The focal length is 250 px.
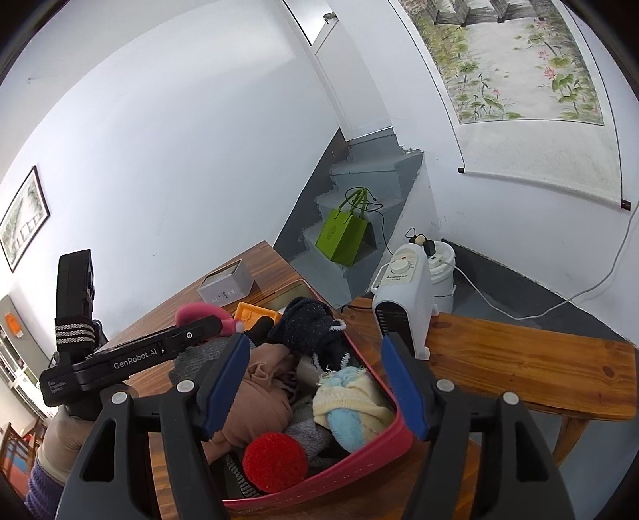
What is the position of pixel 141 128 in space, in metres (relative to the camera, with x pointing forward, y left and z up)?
(1.321, 1.367, 1.141)

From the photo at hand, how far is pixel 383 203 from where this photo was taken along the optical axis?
4.010ft

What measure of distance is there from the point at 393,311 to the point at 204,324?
1.202 feet

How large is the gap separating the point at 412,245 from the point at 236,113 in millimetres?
1722

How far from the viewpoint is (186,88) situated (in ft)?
4.329

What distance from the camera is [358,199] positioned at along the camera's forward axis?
127.9cm

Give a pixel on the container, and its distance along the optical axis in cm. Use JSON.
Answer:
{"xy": [360, 456], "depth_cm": 11.3}

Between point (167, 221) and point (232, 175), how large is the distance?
25.07 inches

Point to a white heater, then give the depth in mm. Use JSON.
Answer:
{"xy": [403, 304], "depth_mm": 444}

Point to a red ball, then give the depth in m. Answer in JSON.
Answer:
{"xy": [274, 462], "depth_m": 0.106}

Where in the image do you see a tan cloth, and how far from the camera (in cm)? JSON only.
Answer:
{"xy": [256, 400], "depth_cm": 15.2}

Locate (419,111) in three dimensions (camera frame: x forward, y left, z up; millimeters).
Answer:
(908, -501, 775)

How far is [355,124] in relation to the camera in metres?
1.630

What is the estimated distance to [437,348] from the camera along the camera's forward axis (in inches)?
21.31

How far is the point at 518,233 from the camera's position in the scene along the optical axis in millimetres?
735

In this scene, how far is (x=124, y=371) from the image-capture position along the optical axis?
11.5 centimetres

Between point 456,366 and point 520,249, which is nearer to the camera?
point 456,366

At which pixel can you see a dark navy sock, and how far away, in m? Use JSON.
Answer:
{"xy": [308, 324], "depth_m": 0.195}

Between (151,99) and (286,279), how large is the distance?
79.18 inches

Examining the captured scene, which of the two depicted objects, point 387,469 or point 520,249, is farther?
point 520,249

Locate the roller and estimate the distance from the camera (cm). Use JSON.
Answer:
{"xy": [196, 311], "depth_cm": 23.8}

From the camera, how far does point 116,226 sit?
152.3cm
